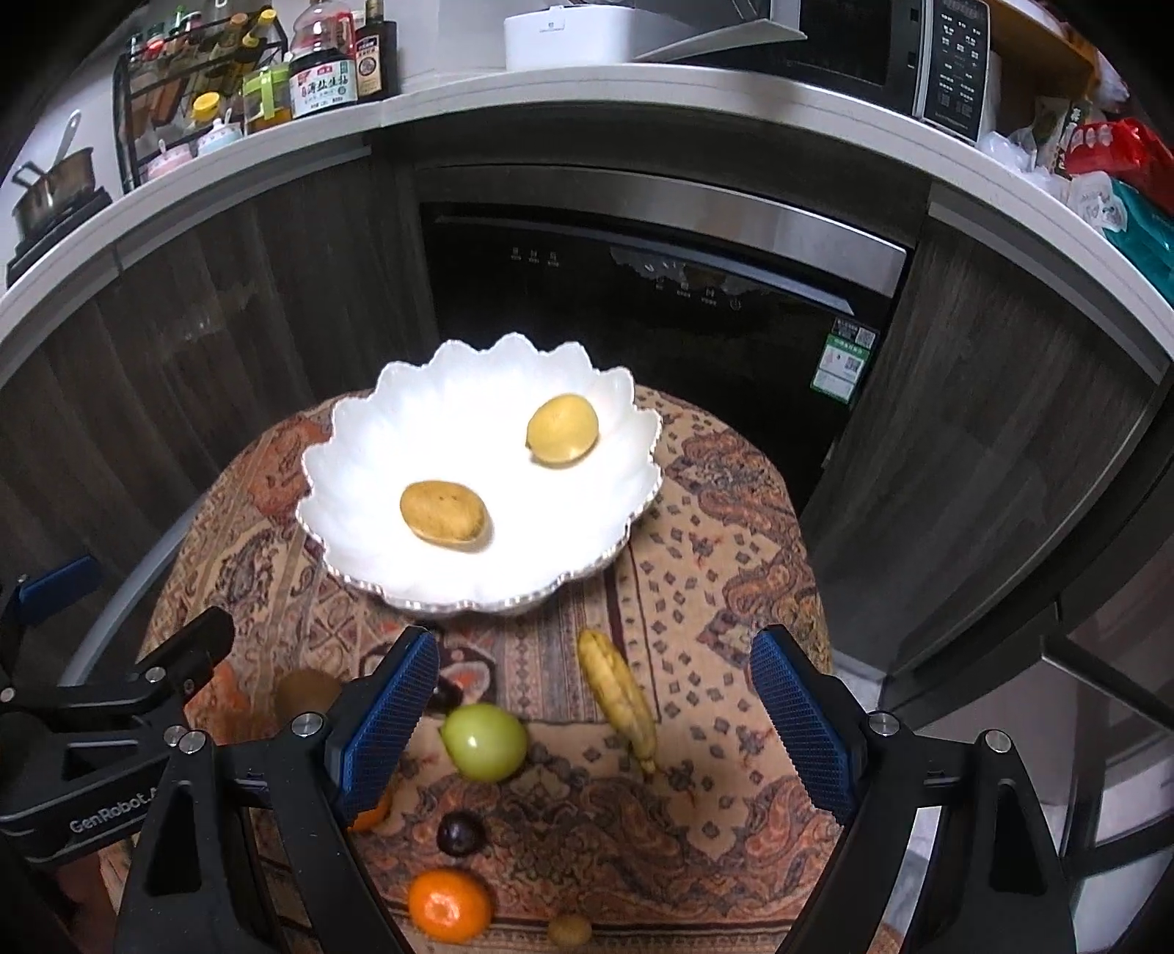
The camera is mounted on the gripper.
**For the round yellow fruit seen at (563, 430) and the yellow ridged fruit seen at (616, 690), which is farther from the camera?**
The round yellow fruit

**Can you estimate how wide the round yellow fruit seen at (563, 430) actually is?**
About 6.3 cm

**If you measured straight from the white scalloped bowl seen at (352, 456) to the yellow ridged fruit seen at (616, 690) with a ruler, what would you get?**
About 28.7 cm

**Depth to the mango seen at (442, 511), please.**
About 31.4 cm

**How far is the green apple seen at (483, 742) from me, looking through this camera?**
About 21.4 cm

